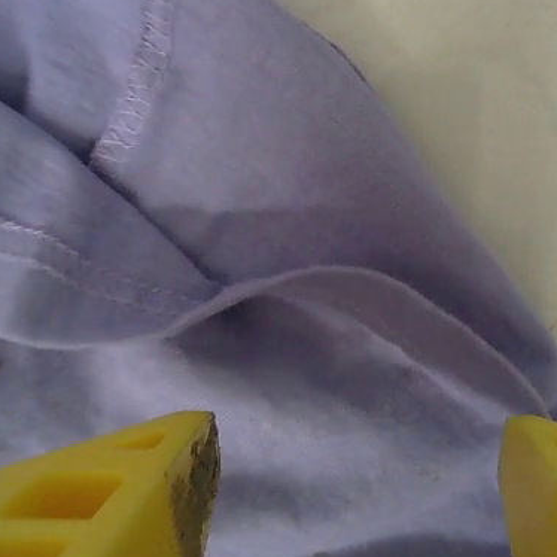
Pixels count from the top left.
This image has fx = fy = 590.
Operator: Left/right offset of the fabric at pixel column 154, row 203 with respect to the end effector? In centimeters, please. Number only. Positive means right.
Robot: -4.4
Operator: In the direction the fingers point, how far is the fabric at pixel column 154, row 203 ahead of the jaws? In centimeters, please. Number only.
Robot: 4.4
